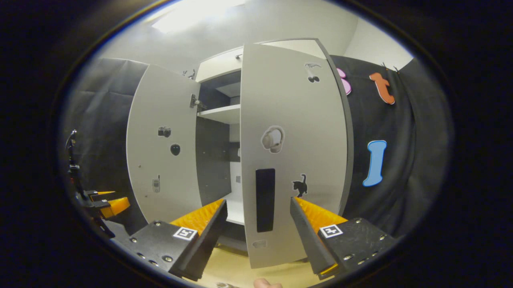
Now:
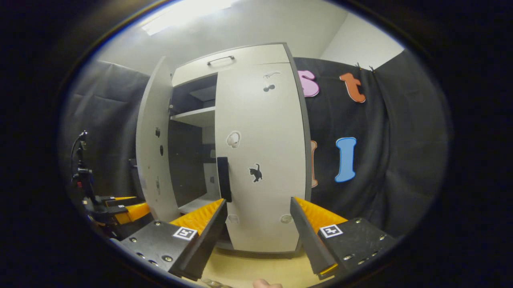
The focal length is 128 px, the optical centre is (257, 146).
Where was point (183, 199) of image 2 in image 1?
[207, 199]
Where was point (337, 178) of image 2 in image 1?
[365, 182]
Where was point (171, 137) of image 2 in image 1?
[198, 134]
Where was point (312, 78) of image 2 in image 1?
[343, 76]
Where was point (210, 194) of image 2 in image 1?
[235, 194]
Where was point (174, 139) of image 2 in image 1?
[201, 137]
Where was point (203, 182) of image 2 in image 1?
[228, 181]
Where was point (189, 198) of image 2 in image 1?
[213, 198]
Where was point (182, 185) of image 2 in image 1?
[207, 184]
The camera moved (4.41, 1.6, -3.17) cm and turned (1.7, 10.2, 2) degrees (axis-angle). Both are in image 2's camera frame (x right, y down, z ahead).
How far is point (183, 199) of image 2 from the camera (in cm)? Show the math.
Same point in image 1: (207, 199)
Lens distortion: too large to triangulate
Depth by eye ≈ 51.0 cm
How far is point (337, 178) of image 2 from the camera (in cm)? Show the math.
Same point in image 1: (365, 182)
Lens distortion: too large to triangulate
Depth by eye ≈ 65.9 cm
